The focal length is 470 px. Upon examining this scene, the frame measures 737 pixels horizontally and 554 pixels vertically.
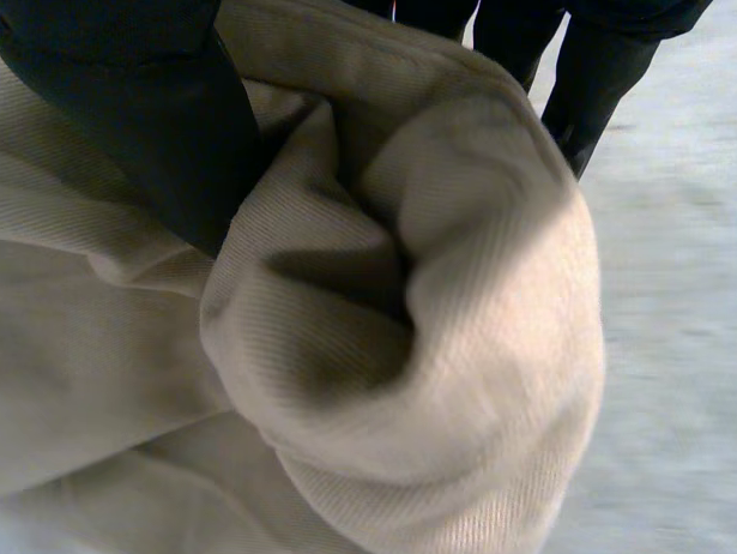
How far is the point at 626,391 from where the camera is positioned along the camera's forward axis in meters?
0.500

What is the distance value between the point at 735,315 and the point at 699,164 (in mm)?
174

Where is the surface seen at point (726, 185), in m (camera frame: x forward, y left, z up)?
(0.527, -0.401, 0.103)

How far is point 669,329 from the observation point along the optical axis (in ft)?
1.659

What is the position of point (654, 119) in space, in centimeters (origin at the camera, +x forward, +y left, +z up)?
(55.5, -33.8, 18.6)

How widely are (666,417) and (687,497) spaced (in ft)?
0.250

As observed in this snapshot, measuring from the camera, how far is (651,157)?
0.546 meters

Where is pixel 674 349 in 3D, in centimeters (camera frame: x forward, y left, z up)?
(50.1, -32.4, -7.7)

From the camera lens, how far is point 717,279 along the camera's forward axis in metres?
0.508

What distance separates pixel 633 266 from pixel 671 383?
12.8 centimetres

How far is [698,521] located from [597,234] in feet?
0.999

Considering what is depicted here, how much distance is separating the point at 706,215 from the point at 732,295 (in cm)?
9.2

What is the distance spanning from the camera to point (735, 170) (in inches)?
20.82

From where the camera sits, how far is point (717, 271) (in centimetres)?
51.0

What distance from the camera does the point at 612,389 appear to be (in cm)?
50.2

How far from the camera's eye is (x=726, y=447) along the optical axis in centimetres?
47.4

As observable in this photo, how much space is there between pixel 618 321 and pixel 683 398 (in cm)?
9.8

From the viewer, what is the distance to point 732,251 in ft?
1.679
